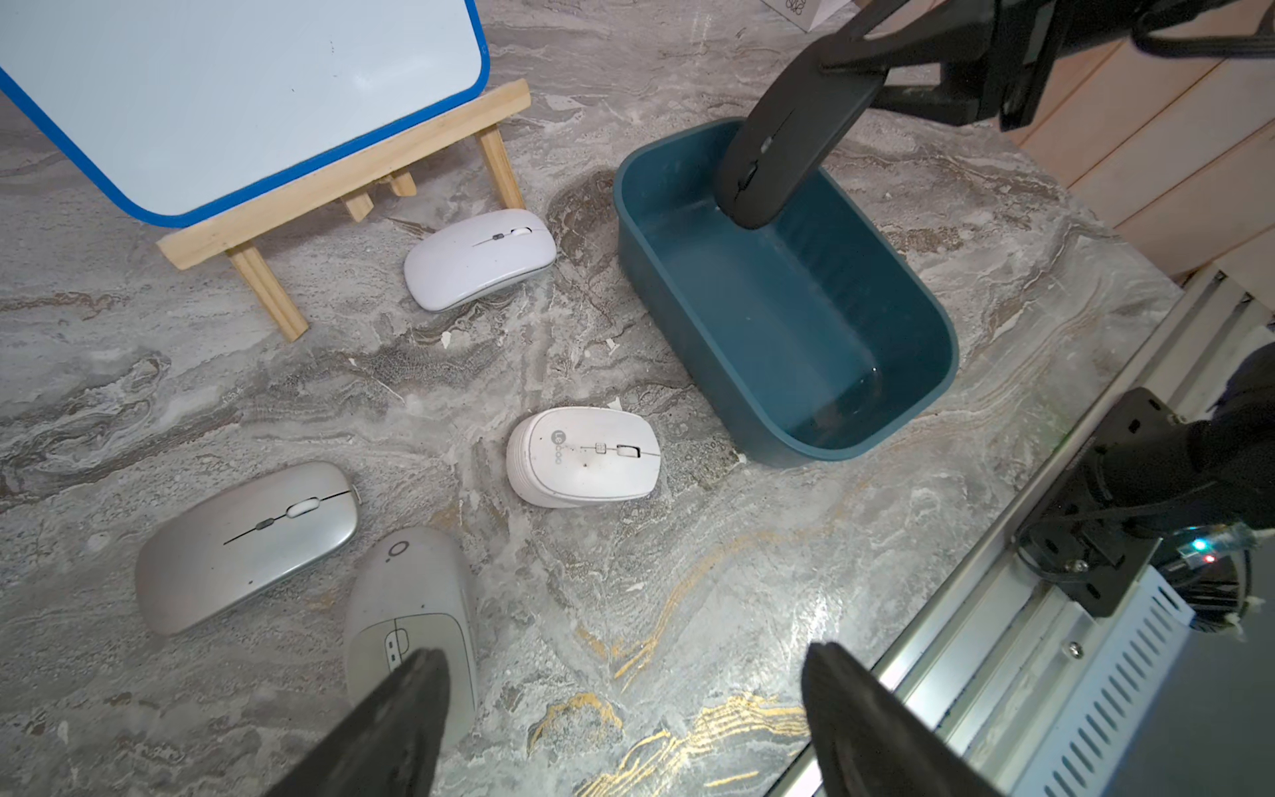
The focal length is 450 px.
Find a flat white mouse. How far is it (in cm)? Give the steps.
Pixel: (480, 260)
Opposite edges: (406, 284), (547, 227)
Size in pixels = √((547 - 406)² + (284 - 227)²) = 152 px
Real size ≈ 10.7 cm
Depth = focal length × real size / size in pixels = 450 × 10.7 / 152 = 31.7 cm
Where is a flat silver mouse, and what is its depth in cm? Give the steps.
Pixel: (248, 545)
Opposite edges: (216, 494), (267, 587)
Size in pixels = √((267 - 216)² + (587 - 494)²) = 106 px
Real size ≈ 5.7 cm
Depth = focal length × real size / size in pixels = 450 × 5.7 / 106 = 24.2 cm
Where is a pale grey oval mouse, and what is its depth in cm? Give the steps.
Pixel: (407, 606)
Opposite edges: (343, 643), (472, 635)
Size in pixels = √((472 - 343)² + (643 - 635)²) = 129 px
Real size ≈ 6.2 cm
Depth = focal length × real size / size in pixels = 450 × 6.2 / 129 = 21.6 cm
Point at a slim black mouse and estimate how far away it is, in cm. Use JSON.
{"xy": [779, 151], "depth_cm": 26.1}
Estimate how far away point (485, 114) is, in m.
0.281
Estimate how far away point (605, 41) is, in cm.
45.0
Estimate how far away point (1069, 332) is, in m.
0.393
